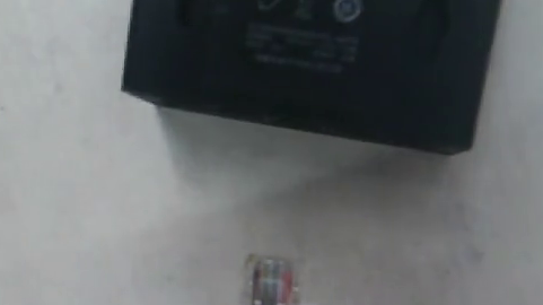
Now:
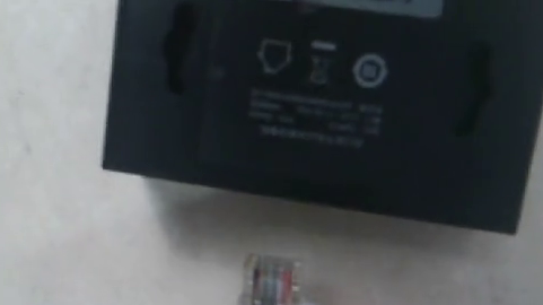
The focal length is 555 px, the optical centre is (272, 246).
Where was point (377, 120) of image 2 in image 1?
[354, 49]
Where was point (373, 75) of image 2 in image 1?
[349, 11]
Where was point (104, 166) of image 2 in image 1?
[123, 89]
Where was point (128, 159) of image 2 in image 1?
[144, 83]
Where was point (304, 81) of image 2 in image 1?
[292, 16]
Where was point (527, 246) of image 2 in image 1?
[493, 182]
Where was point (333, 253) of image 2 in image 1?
[321, 187]
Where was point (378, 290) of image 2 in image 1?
[360, 221]
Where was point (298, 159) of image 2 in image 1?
[286, 83]
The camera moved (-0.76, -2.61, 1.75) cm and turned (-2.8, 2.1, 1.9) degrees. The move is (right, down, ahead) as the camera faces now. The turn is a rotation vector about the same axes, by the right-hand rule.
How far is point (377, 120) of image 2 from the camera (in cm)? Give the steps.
Match in image 1: (354, 49)
Lens distortion: small
Without the rotation = (354, 49) rotated by (2.8, -2.1, -1.9) degrees = (328, 17)
Parallax in y = 17 - 120 = -103 px
Pixels from centre = 17 - 246 = -229 px
Depth = (focal length × move down - pixels from centre × move ahead) / parallax = (555 × (-2.61) - (-229) × 1.75) / (-103) = (-1448.55 - (-400.75)) / (-103) = -1047.8 / (-103) = 10.2 cm
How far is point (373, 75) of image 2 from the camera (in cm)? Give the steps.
Match in image 1: (349, 11)
Lens distortion: small
Without the rotation = (349, 11) rotated by (2.8, -2.1, -1.9) degrees = (321, -23)
Parallax in y = -23 - 75 = -98 px
Pixels from centre = -23 - 246 = -269 px
Depth = (focal length × move down - pixels from centre × move ahead) / parallax = (555 × (-2.61) - (-269) × 1.75) / (-98) = (-1448.55 - (-470.75)) / (-98) = -977.8 / (-98) = 10.0 cm
